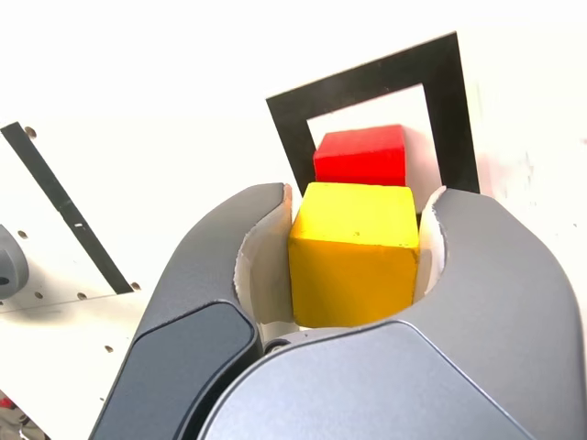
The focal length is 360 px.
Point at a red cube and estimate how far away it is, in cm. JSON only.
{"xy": [368, 156], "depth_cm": 15.5}
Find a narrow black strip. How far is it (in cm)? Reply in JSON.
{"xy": [13, 132], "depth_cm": 24.6}
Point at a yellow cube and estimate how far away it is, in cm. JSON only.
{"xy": [353, 236], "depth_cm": 10.8}
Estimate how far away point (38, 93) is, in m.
0.227
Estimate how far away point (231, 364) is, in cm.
6.3
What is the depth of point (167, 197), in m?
0.244
